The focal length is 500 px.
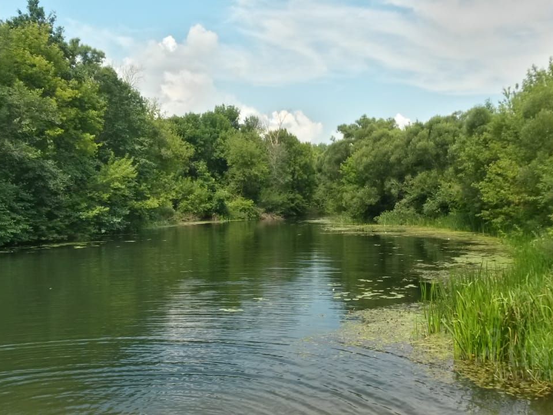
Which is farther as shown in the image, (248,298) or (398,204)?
(398,204)

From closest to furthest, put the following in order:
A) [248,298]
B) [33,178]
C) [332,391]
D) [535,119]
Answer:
[332,391] < [248,298] < [535,119] < [33,178]

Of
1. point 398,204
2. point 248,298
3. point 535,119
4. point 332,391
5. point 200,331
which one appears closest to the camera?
point 332,391

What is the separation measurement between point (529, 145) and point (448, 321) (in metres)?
16.1

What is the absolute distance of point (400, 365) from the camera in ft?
23.2

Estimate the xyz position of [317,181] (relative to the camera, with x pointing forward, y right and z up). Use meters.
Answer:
(75.17, 6.15, 3.86)

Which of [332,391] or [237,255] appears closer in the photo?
[332,391]

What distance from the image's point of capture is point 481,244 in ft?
71.2

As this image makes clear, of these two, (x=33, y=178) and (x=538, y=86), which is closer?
(x=538, y=86)

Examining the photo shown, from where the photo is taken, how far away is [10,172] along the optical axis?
87.0 ft

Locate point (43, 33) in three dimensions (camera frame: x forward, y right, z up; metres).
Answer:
(31.66, -14.40, 10.79)

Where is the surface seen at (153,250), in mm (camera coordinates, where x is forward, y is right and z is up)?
(24046, -5828, -2040)

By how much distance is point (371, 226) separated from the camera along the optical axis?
3885 centimetres

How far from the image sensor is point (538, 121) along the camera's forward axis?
20802 mm

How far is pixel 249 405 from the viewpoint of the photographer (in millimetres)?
5872

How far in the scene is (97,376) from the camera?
6.92 m

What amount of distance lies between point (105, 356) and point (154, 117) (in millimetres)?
45220

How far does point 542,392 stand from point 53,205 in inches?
1074

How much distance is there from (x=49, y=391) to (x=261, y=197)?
6336 cm

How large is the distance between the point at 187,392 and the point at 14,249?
21.6m

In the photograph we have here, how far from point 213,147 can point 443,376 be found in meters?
66.2

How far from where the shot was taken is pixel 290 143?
74.5 metres

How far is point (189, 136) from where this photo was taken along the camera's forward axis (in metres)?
69.0
